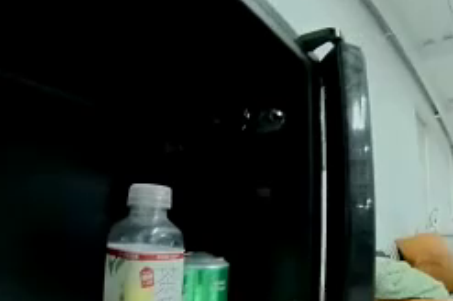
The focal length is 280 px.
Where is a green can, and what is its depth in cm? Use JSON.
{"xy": [208, 274], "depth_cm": 28.0}
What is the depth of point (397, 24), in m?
2.355
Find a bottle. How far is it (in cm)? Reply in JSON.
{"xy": [145, 248], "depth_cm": 23.2}
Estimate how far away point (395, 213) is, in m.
2.233
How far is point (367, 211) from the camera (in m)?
0.293
